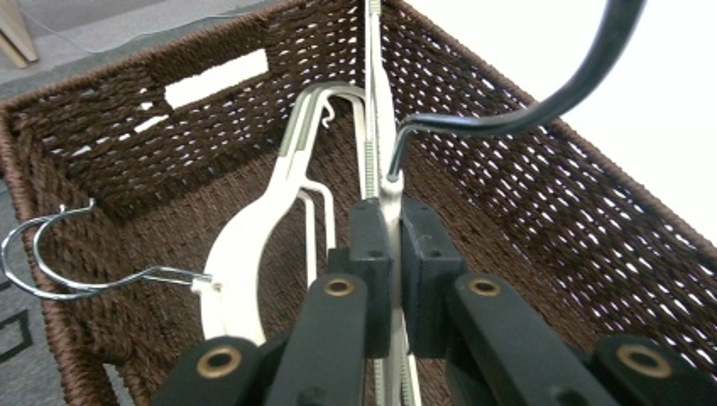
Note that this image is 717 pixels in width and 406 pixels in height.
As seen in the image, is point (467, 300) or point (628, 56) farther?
point (628, 56)

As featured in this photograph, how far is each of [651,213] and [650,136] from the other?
22.6 cm

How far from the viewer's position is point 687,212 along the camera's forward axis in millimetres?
320

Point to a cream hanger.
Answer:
(377,136)

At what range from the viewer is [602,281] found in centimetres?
24.3

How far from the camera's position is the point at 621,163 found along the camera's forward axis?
0.346 meters

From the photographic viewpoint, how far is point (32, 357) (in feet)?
2.577

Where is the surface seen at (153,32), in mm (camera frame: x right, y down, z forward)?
(-760, -627, 1341)

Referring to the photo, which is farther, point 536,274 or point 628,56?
point 628,56

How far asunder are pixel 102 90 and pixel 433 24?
0.225 metres

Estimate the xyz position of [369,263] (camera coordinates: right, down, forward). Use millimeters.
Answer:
(2, 13, 78)

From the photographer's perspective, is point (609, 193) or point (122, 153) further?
point (122, 153)

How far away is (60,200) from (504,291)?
0.261m

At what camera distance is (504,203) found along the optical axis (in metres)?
0.286

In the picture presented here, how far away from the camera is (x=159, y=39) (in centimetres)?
132.6

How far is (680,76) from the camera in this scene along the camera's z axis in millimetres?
405

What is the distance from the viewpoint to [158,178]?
302 mm

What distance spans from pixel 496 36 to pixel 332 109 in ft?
0.749
